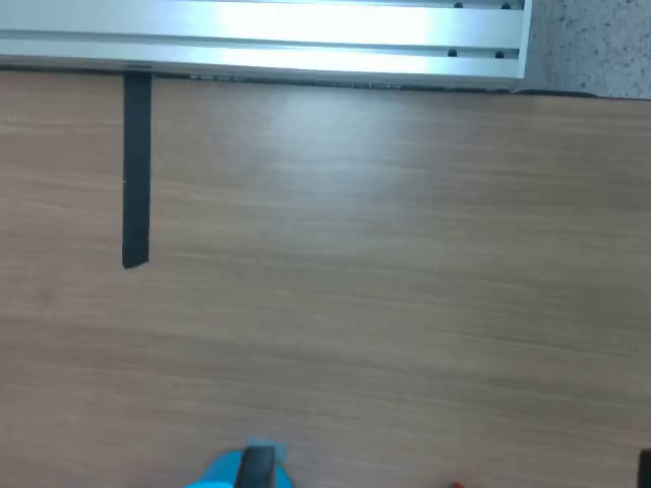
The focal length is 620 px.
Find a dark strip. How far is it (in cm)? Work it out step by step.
Pixel: (136, 187)
Opposite edges: (123, 171), (149, 171)
Size in the image = 149 - 123 = 26 px
Actual size: about 2.3 cm
Depth = focal length * actual size / size in the image = 620 * 2.3 / 26 = 54.8 cm
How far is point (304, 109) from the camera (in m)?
0.483
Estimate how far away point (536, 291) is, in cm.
47.0
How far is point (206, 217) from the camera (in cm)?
50.8
